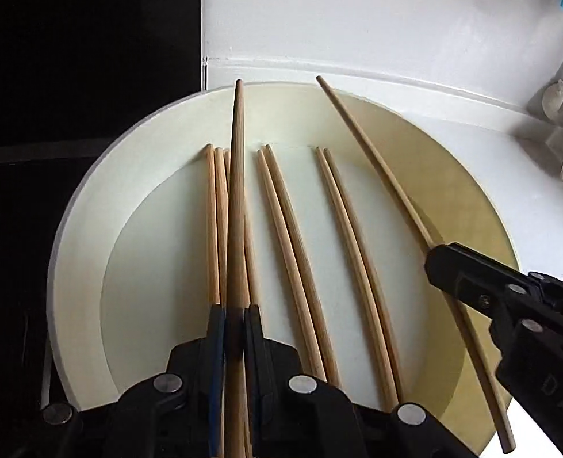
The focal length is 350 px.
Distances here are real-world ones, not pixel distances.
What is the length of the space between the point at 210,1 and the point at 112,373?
0.30 meters

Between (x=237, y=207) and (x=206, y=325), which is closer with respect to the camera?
(x=237, y=207)

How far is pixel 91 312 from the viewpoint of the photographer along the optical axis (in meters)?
0.18

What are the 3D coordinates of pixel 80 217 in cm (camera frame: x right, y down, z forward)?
(-11.0, -0.6, 17.2)

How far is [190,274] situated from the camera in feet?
0.71

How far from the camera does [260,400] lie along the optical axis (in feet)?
0.25

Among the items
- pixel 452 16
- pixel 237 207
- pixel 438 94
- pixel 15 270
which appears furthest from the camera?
pixel 438 94

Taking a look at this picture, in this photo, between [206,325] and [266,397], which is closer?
[266,397]

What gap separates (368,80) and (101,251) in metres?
0.31

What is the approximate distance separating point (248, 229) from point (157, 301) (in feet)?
0.25

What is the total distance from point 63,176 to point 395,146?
11.09 inches

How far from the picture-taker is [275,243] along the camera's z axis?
238mm

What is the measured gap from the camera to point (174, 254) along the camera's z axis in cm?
22.2

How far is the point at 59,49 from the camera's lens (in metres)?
0.19

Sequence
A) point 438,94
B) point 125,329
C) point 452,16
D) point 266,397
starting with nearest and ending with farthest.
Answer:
point 266,397 → point 125,329 → point 452,16 → point 438,94

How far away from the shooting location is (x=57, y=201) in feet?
0.82

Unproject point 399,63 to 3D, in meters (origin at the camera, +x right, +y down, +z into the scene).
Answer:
(0.135, -0.178, 0.342)

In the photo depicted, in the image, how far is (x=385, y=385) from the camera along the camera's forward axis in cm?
20.1

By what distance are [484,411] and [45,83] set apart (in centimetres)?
38.1

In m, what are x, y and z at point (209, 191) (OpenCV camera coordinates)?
(-0.050, -0.027, 0.244)

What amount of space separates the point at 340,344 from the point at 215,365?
141 mm

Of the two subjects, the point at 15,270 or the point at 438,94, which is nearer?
the point at 15,270

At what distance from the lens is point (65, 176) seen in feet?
0.87
